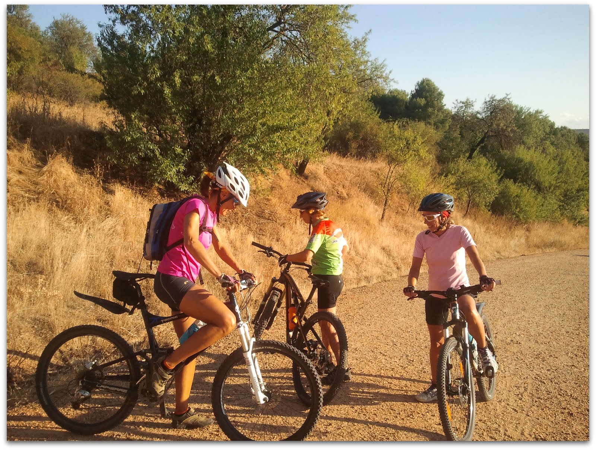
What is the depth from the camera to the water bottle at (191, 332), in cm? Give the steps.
Edge pixels: (179, 342), (203, 322)
Physical size across the view ~ 25.7 cm
Apparent size = sqrt((203 - 179)**2 + (342 - 322)**2) = 31 px
Focal length ~ 430 px
Distance = focal length * physical size / apparent size = 430 * 25.7 / 31 = 356.5 cm
